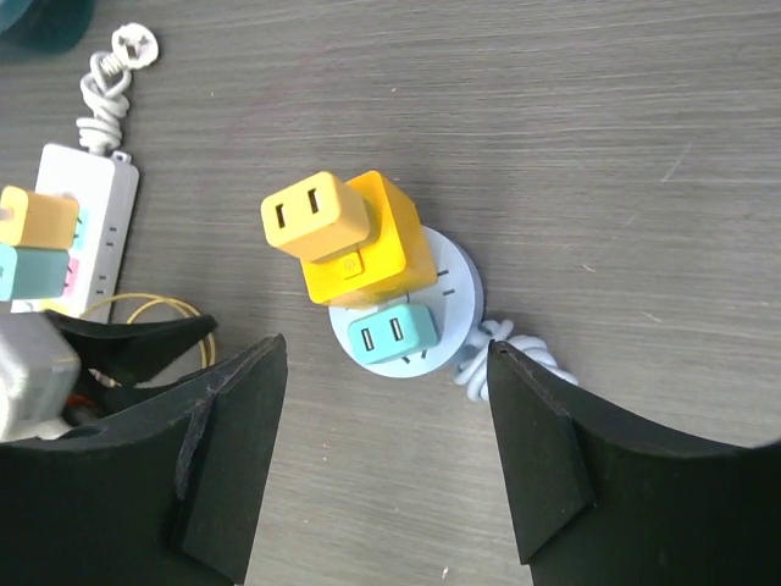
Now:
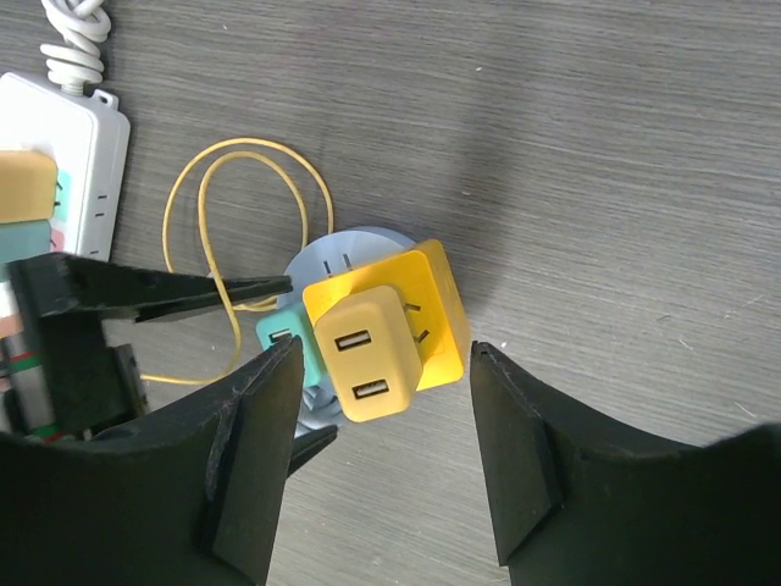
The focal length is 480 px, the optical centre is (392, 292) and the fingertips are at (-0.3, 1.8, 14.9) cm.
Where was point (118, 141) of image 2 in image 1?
[129, 184]
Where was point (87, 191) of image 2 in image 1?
[101, 224]
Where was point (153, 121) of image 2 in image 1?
[157, 169]
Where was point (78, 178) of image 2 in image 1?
[95, 213]
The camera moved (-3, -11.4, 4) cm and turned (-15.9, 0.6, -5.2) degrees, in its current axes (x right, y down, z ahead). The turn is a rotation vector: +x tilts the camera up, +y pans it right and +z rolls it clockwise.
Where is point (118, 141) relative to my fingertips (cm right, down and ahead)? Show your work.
In image 1: (129, 184)
Lens distortion: small
Without the rotation = (129, 184) rotated by (15.9, -0.6, 5.2) degrees = (109, 1)
Disparity in y = 1 - 141 = -140 px
Pixels from centre = 1 - 292 = -291 px
Depth = (focal length * move down - pixels from centre * move ahead) / disparity = (480 * (-11.4) - (-291) * 4) / (-140) = (-5472 - (-1164)) / (-140) = -4308 / (-140) = 30.8 cm
Right of the camera: about -17.8 cm
Down from the camera: about -9.8 cm
From the fingertips = (right, down, depth) - fingertips = (-17.8, -9.8, 30.8) - (-0.3, 1.8, 14.9) = (-17.5, -11.6, 15.9) cm
Between the fingers? no
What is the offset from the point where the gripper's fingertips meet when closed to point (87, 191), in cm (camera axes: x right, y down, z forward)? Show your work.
In image 1: (101, 224)
Lens distortion: small
Without the rotation = (101, 224) rotated by (15.9, -0.6, 5.2) degrees = (81, 48)
Disparity in y = 48 - 191 = -143 px
Pixels from centre = 48 - 292 = -244 px
Depth = (focal length * move down - pixels from centre * move ahead) / disparity = (480 * (-11.4) - (-244) * 4) / (-143) = (-5472 - (-976)) / (-143) = -4496 / (-143) = 31.4 cm
Right of the camera: about -20.2 cm
Down from the camera: about -6.7 cm
From the fingertips = (right, down, depth) - fingertips = (-20.2, -6.7, 31.4) - (-0.3, 1.8, 14.9) = (-19.9, -8.5, 16.5) cm
Between the fingers? no
